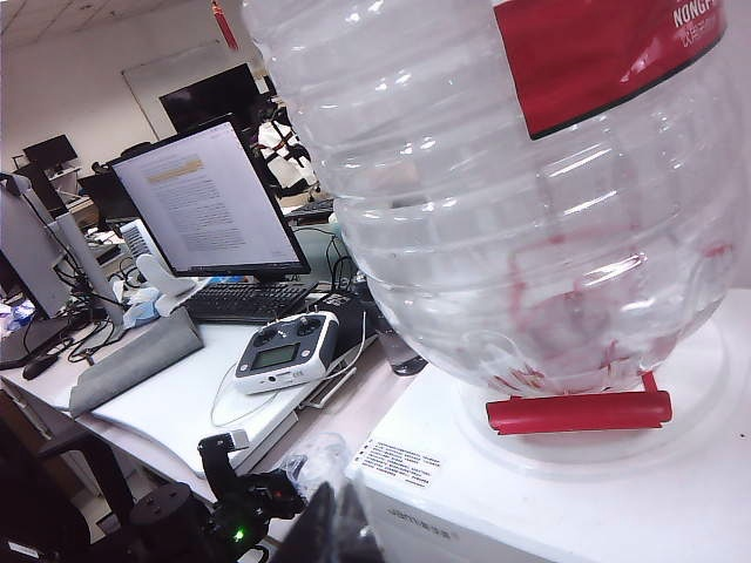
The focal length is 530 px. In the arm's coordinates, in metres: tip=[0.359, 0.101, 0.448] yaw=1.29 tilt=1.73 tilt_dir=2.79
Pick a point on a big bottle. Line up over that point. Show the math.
Big bottle: at (505, 199)
Spot straight below the gripper: below the picture
Gap right in the picture ≈ 0.063 m
Gap up in the picture ≈ 0.170 m
Picture right, in the arm's axes = (cos(yaw), sin(yaw)) = (cos(1.29), sin(1.29)) = (0.277, 0.961)
Picture up, in the arm's axes = (-sin(yaw), cos(yaw)) = (-0.961, 0.277)
Move = gap right × picture right + gap up × picture up = 0.063 × (0.277, 0.961) + 0.170 × (-0.961, 0.277) = (-0.146, 0.108) m
New position = tip + move = (0.359, 0.101) + (-0.146, 0.108) = (0.213, 0.209) m
Length of the move = √((-0.146)² + 0.108²) = 0.182 m
Lined up already (within 0.02 m)? 0.182 ≥ 0.02, so no
